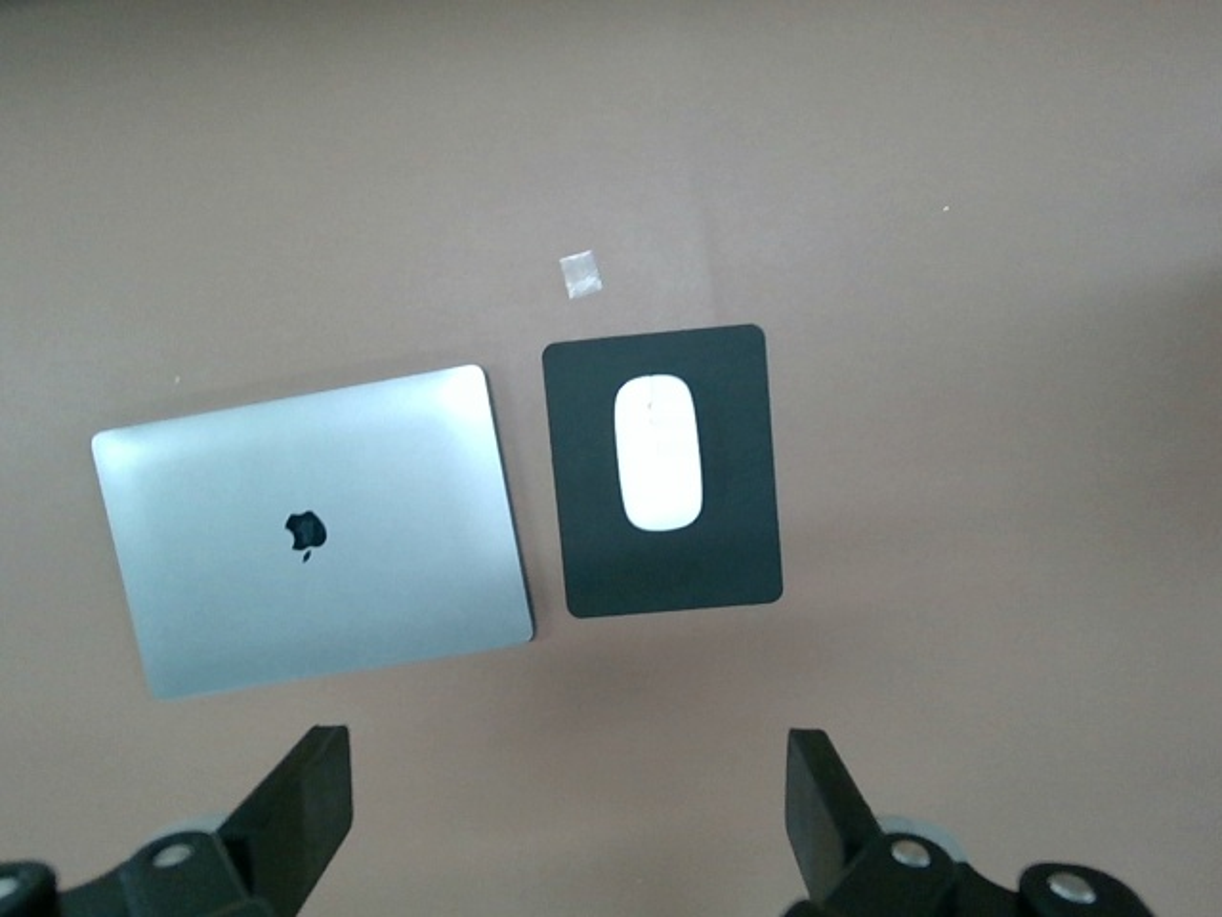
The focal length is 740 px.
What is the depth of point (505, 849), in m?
0.58
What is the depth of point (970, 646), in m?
0.55
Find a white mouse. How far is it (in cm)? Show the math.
Position in the image: (655, 411)
Endpoints: (651, 375), (664, 529)
Apparent span = sqrt((664 - 651)**2 + (529 - 375)**2) = 155 px
Actual span ~ 11.4 cm
Depth = focal length * actual span / apparent span = 740 * 11.4 / 155 = 54.4 cm
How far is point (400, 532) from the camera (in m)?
0.54
